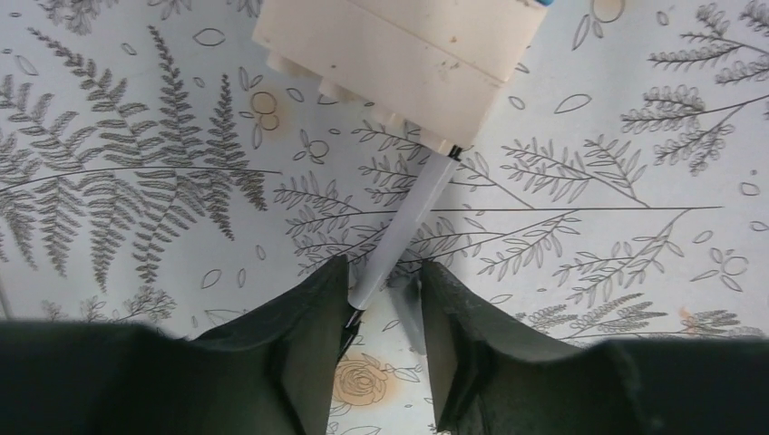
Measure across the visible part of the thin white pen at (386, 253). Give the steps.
Physical size ~ 6.8 cm
Endpoints: (354, 307), (447, 156)
Apparent size = sqrt((447 - 354)**2 + (307 - 156)**2) = 177 px
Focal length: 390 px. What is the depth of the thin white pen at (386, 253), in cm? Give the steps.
Distance from the camera = focal length * physical size / apparent size = 390 * 6.8 / 177 = 15.0 cm
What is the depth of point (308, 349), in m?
0.090
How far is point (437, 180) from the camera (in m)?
0.137
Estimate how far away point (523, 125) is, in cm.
13.1
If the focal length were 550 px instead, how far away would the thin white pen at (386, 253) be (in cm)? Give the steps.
Distance from the camera = focal length * physical size / apparent size = 550 * 6.8 / 177 = 21.1 cm
